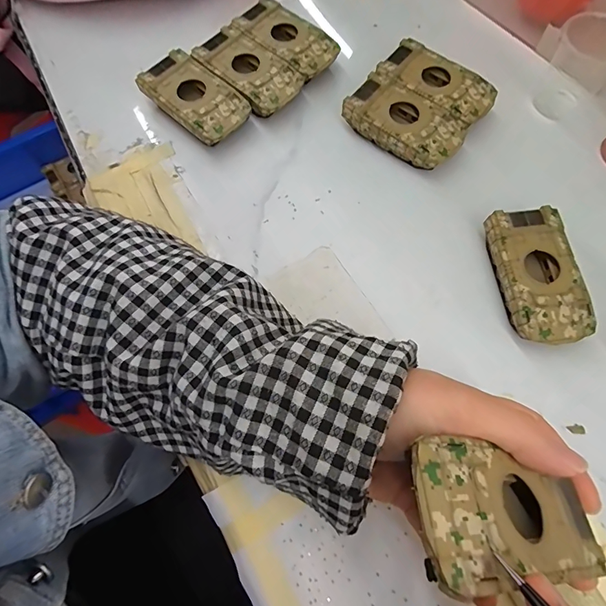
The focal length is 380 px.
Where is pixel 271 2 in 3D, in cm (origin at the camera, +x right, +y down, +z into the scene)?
(-2.9, -27.6, 35.1)

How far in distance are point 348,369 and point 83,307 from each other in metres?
0.140

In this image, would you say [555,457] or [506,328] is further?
[506,328]

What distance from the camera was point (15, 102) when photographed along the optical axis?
26.27 inches

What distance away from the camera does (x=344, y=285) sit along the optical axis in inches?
11.28

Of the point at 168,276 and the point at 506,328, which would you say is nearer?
the point at 168,276

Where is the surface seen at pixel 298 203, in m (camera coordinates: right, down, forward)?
(-0.003, -0.081, 0.310)

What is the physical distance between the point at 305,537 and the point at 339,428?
118 mm

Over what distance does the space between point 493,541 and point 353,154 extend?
285mm

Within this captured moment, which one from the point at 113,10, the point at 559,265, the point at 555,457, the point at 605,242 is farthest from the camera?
the point at 113,10

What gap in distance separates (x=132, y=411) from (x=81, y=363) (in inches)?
1.48

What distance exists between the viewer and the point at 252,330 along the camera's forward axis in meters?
0.185

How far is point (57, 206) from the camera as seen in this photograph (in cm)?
24.0

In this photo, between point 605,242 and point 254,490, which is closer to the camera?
point 254,490

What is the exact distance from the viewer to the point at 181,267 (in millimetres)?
212

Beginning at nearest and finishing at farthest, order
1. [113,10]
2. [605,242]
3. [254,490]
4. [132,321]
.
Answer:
[132,321], [254,490], [605,242], [113,10]

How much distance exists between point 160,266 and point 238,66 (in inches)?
8.77

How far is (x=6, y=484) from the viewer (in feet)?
0.595

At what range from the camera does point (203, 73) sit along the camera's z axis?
1.071 ft

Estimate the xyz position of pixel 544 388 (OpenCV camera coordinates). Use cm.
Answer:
(16.4, 5.8, 25.9)

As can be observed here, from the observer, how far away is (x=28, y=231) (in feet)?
0.696

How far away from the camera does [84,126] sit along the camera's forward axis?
33.7cm

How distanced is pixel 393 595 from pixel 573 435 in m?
0.151
